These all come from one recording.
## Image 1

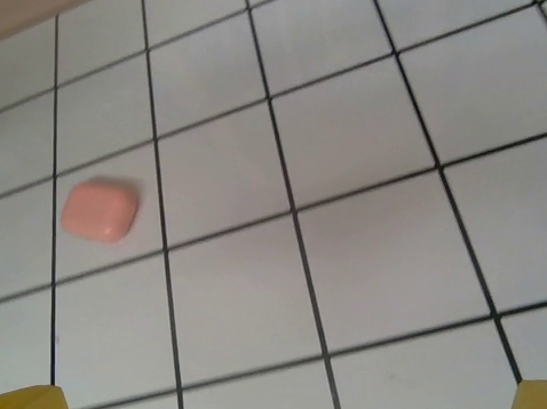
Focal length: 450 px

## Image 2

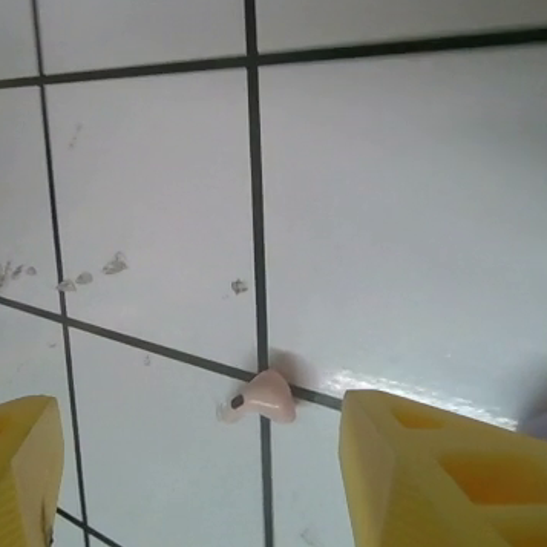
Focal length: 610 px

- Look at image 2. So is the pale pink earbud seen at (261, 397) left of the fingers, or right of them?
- Easy: right.
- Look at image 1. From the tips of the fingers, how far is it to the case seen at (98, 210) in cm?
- About 28.7 cm.
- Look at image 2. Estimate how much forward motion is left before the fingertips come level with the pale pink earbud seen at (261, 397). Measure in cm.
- The pale pink earbud seen at (261, 397): 6.8 cm.
